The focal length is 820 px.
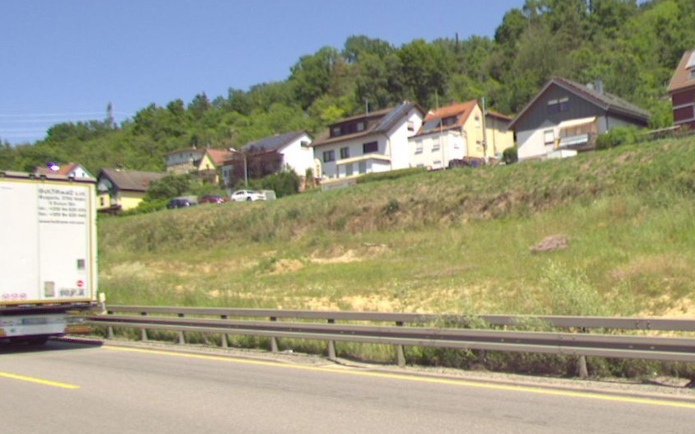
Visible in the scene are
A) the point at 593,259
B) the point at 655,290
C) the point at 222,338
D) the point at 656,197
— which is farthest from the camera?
the point at 656,197

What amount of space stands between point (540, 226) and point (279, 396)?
1405 inches

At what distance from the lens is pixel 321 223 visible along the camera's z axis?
6885cm

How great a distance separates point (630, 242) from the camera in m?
31.0

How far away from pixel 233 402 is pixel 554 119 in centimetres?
7175

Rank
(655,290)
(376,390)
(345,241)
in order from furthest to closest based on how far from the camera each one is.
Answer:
(345,241), (655,290), (376,390)

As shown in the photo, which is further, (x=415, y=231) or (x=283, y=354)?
(x=415, y=231)

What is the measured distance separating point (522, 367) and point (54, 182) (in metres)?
12.0

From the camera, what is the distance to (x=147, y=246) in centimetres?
8417

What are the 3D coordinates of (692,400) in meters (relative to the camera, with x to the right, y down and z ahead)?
(3.95, 2.05, 8.84)

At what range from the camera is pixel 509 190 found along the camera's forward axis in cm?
5491

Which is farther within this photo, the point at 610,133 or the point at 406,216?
the point at 610,133

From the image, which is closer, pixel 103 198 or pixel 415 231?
pixel 103 198

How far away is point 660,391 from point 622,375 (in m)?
1.26

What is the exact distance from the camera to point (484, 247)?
4264cm

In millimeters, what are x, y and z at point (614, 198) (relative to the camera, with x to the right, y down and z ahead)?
(14908, -1090, 44392)

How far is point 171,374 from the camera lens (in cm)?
1490

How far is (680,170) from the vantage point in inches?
1588

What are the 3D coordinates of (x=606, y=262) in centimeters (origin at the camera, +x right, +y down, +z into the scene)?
(912, 151, 2803)

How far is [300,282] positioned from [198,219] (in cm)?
4601

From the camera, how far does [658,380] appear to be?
33.4ft

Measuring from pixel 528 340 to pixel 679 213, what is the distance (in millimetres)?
23851

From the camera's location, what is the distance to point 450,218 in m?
58.0
